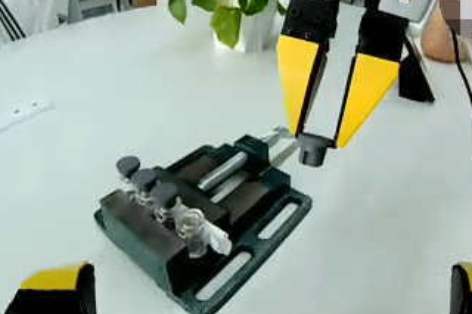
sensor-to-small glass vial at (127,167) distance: 8.3 inches
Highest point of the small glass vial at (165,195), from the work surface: 2.4 inches
